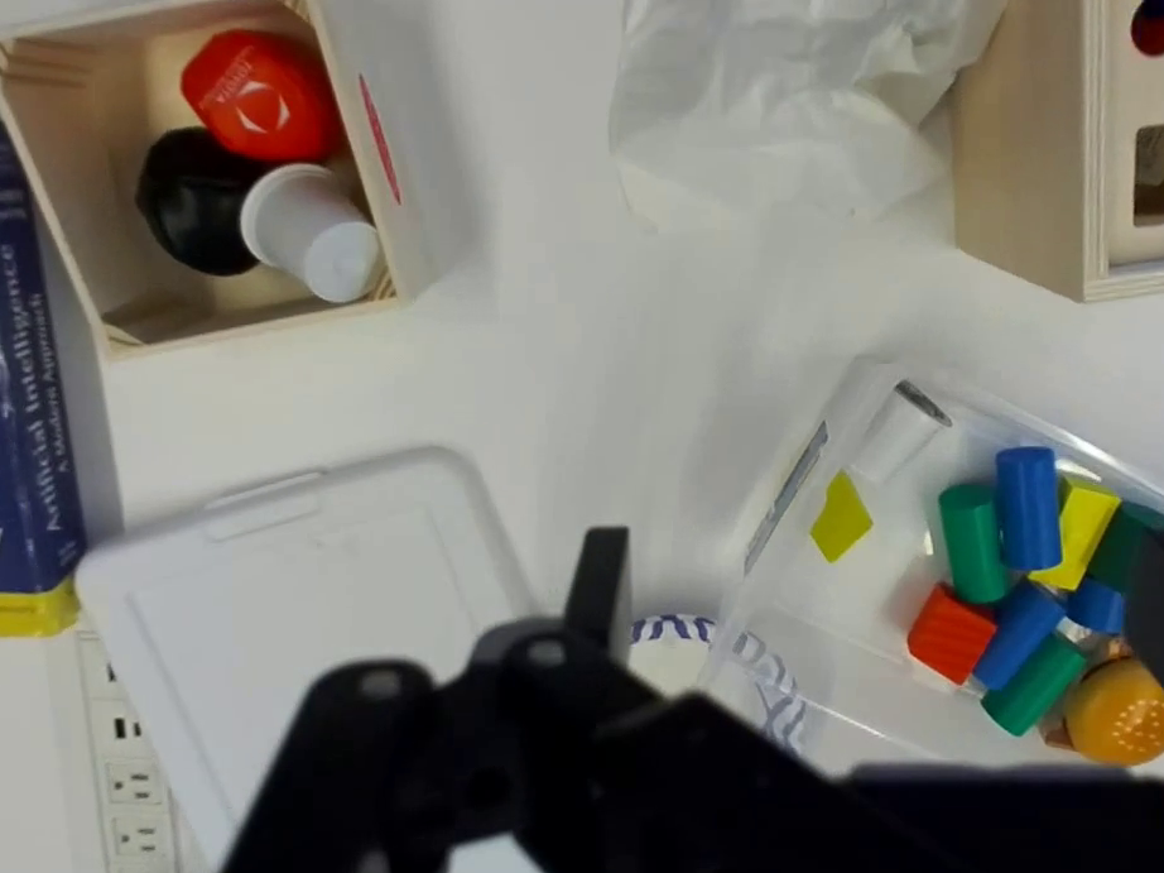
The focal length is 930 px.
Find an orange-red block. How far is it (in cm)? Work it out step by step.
Position in the image: (951, 633)
Opposite edges: (918, 615), (983, 654)
Size in pixels = sqrt((983 - 918)^2 + (654 - 615)^2) = 76 px
Physical size: about 4.1 cm
Distance = focal length * physical size / size in pixels = 930 * 4.1 / 76 = 50.2 cm
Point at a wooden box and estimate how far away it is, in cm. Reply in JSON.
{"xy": [72, 182], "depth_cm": 38.8}
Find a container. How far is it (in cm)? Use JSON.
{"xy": [831, 652], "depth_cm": 54.1}
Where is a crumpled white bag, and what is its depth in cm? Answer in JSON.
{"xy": [799, 113], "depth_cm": 38.8}
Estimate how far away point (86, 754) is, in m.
0.513
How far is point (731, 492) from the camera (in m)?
0.504
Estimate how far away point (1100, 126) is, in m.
0.317
